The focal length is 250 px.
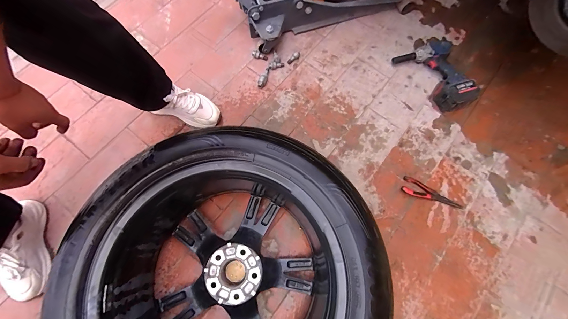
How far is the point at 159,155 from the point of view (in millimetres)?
584

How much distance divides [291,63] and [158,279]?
856 millimetres

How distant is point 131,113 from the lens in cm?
89.6

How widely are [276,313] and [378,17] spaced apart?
3.816ft

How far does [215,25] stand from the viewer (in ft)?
3.348

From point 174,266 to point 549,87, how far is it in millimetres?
1532

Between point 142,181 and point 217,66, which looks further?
point 217,66

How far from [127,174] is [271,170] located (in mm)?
328

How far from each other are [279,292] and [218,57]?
2.824 ft

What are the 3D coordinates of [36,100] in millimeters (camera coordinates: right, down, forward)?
(-448, -108, 452)

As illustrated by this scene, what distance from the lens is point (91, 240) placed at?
525 mm

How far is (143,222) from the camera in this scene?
0.584 meters

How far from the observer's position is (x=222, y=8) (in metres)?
1.043

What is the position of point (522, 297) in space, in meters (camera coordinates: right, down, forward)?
(0.710, 0.412, 0.744)

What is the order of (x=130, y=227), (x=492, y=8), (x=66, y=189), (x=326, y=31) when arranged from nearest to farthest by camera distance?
(x=130, y=227) < (x=66, y=189) < (x=326, y=31) < (x=492, y=8)

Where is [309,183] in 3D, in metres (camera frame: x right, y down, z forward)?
(0.059, 0.054, 0.578)

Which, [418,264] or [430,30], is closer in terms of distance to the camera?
[418,264]

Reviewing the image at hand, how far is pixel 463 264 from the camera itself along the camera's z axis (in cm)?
76.5

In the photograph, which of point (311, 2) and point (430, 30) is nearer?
point (311, 2)

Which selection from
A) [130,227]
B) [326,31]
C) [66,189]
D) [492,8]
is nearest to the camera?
[130,227]

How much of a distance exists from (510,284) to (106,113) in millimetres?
1439

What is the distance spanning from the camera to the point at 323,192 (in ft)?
1.864

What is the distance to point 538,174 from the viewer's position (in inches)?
34.29
